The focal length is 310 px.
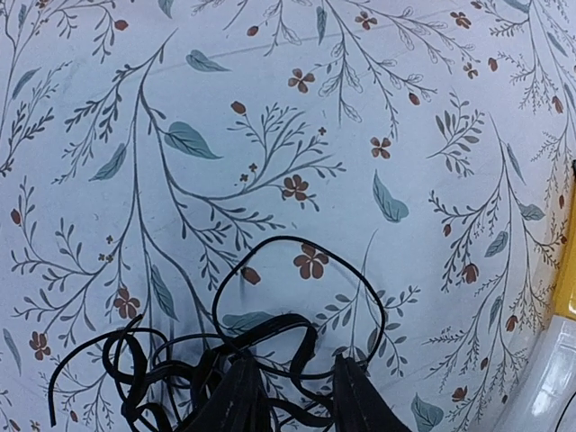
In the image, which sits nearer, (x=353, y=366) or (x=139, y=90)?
(x=353, y=366)

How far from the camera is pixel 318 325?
0.143 metres

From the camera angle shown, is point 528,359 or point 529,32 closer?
point 528,359

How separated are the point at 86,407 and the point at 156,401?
50mm

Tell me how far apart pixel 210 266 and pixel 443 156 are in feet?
0.448

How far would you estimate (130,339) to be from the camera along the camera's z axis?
0.366 feet

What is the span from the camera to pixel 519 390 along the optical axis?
0.150 meters

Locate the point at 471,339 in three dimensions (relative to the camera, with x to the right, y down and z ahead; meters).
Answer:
(0.107, 0.074, 0.149)

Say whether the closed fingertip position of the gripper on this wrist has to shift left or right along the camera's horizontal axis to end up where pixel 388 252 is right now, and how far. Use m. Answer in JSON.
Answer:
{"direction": "right", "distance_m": 0.048}

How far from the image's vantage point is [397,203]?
0.493 feet

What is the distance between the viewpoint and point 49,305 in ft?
0.430

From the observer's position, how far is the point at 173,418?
133 mm

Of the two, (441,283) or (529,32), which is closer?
(441,283)

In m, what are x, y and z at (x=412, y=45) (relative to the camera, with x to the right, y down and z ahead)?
(0.076, -0.103, 0.159)

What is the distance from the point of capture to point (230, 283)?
0.141 meters

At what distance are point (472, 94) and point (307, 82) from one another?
107 millimetres

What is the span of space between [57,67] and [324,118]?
0.559 feet

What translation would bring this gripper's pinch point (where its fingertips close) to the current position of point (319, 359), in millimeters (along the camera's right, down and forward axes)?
(14, 21, 48)

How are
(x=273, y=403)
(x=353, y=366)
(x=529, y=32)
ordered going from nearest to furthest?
1. (x=353, y=366)
2. (x=273, y=403)
3. (x=529, y=32)

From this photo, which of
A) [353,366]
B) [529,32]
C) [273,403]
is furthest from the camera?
[529,32]

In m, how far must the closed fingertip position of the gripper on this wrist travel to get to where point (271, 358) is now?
0.051

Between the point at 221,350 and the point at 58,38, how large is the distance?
220 millimetres

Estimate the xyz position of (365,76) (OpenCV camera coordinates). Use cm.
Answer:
(4.2, -7.5, 15.4)

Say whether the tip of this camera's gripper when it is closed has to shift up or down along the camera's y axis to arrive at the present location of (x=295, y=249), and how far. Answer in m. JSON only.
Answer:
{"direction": "up", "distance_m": 0.035}

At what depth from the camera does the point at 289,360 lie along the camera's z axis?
140 millimetres

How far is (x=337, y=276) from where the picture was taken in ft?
0.477
